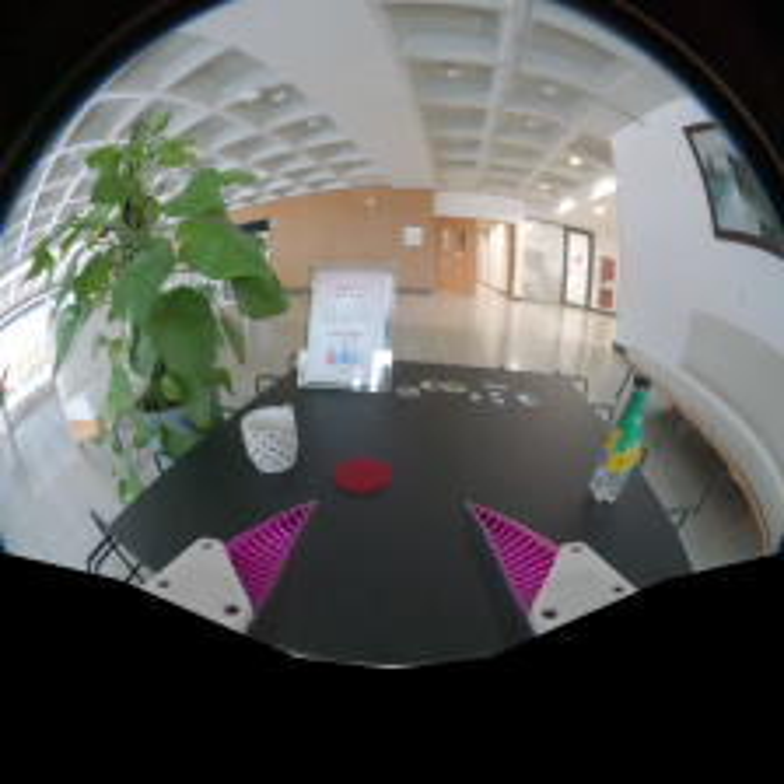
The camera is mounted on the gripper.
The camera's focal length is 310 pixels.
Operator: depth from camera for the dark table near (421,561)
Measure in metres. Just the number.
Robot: 0.317
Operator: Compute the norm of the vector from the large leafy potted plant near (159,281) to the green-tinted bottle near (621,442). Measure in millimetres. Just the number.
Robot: 784
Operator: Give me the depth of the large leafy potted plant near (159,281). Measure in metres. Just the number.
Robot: 0.388
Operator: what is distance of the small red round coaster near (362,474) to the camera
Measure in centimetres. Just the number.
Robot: 47.0
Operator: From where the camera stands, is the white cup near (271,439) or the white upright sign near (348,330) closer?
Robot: white cup
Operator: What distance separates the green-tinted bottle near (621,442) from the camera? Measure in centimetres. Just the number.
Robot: 34.4
